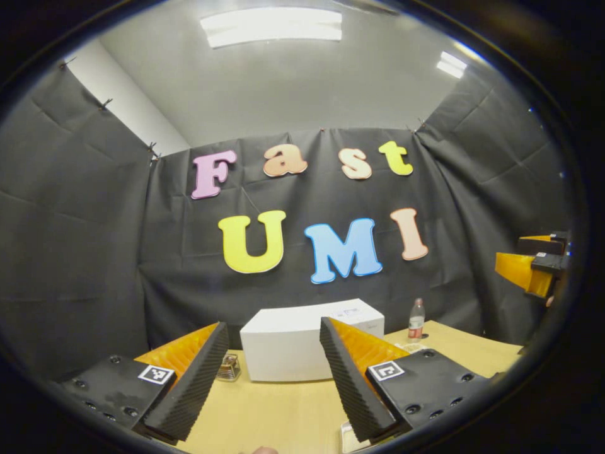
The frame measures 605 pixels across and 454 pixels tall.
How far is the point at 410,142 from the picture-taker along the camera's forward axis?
1.316m

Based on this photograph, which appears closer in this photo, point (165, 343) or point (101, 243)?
point (101, 243)

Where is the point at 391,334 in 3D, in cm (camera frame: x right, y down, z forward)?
(46.5, 58.7, 79.8)

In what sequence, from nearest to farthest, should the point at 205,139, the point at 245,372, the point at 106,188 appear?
1. the point at 245,372
2. the point at 106,188
3. the point at 205,139

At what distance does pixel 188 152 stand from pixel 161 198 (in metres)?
0.456

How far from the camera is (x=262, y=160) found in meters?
1.188

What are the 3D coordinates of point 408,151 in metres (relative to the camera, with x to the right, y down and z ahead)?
(0.825, -0.641, 1.283)

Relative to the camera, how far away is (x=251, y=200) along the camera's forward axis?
107.3 centimetres

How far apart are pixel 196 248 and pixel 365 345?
1.032m

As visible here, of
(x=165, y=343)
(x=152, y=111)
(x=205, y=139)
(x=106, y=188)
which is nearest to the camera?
(x=106, y=188)

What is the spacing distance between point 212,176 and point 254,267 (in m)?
0.694

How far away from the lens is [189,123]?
2.207 metres

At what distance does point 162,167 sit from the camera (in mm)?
1142

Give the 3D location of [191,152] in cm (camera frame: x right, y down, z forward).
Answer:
(-77.7, -62.4, 120.9)

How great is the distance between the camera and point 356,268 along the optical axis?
38.02 inches

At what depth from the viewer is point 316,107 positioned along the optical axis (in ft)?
7.216

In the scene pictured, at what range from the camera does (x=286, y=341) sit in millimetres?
507

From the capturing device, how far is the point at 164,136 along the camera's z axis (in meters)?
1.925

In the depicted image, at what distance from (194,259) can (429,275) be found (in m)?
1.284

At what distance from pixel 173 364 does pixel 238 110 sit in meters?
2.905

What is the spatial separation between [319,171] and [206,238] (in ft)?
2.548

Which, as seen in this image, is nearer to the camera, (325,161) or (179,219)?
(179,219)

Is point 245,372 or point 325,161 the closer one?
point 245,372
